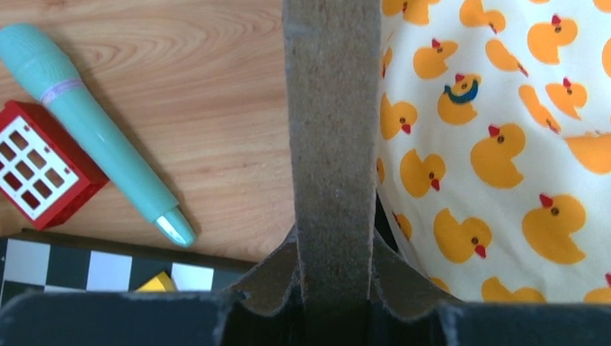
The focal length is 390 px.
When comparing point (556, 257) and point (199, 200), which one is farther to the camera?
point (199, 200)

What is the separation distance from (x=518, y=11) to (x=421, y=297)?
0.691ft

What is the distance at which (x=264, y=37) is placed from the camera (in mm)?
369

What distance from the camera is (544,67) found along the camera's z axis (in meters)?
0.21

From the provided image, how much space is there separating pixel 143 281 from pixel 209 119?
0.16 meters

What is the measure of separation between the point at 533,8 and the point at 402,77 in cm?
9.3

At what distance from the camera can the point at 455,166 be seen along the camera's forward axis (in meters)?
0.19

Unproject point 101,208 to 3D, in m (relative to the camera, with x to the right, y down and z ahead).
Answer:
(-0.193, 0.033, 0.387)

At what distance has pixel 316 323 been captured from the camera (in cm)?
8.2

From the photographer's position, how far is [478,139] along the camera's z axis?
19.1 cm

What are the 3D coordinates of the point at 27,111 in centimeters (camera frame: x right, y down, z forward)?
(-24.0, -5.3, 35.7)

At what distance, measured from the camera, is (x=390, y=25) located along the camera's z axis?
0.21m

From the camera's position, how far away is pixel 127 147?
360mm

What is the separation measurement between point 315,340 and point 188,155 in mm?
320

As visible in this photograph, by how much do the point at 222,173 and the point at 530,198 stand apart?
0.27m

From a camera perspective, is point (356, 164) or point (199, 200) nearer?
point (356, 164)

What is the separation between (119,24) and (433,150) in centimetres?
32.6

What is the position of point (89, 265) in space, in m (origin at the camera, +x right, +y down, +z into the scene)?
(-0.186, 0.080, 0.351)

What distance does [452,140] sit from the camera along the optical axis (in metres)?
0.19

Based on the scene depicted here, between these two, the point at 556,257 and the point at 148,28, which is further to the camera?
the point at 148,28

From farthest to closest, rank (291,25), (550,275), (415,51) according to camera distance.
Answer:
(415,51) > (550,275) > (291,25)

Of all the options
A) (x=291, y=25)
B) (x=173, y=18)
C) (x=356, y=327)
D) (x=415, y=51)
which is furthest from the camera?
(x=173, y=18)

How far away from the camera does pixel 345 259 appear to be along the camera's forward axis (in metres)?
0.07
